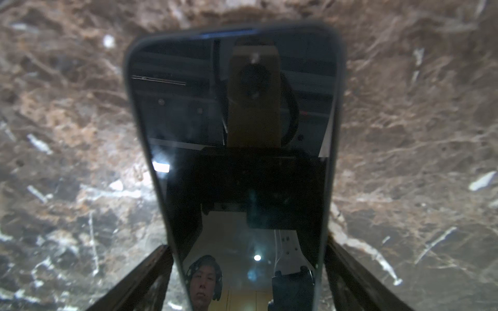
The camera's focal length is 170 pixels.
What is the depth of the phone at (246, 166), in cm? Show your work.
Real span ≈ 8.5 cm
Opposite edges: (149, 168), (334, 165)
Span in pixels = √((334 - 149)² + (168 - 165)²) = 185 px
Depth = focal length × real span / span in pixels = 170 × 8.5 / 185 = 7.8 cm
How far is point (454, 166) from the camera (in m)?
0.079
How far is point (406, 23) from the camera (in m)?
0.062
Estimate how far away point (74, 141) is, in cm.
7.8
